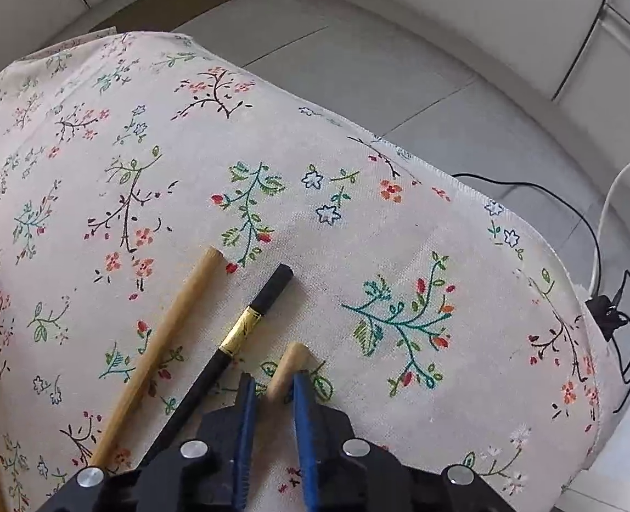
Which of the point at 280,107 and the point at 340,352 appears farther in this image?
the point at 280,107

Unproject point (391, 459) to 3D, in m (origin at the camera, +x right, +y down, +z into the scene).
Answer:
(0.020, 0.049, 0.071)

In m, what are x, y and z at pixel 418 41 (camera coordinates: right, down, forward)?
(0.221, -0.441, 0.567)

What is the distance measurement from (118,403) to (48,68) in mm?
338

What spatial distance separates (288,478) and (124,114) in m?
0.221

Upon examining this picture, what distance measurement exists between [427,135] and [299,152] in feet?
1.285

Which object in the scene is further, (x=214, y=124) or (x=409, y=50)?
(x=409, y=50)

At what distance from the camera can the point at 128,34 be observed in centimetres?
22.9

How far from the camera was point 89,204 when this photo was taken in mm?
155

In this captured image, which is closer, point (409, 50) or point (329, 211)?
point (329, 211)

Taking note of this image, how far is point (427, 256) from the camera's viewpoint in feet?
0.436

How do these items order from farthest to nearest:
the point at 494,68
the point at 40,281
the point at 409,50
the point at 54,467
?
the point at 409,50, the point at 494,68, the point at 40,281, the point at 54,467

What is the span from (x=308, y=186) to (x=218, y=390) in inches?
3.69

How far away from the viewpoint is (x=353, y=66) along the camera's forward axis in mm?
539

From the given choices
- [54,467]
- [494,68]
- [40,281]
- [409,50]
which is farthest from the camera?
[409,50]

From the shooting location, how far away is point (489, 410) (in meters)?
0.110

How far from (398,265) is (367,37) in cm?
63.4

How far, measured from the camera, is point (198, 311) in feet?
0.429

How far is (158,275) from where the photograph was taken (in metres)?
0.137

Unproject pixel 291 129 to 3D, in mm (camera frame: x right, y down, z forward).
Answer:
(-10, -63, 160)

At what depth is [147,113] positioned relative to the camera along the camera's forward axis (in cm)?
17.5

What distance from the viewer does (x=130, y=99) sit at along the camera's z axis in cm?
18.3

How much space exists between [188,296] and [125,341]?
0.037 metres
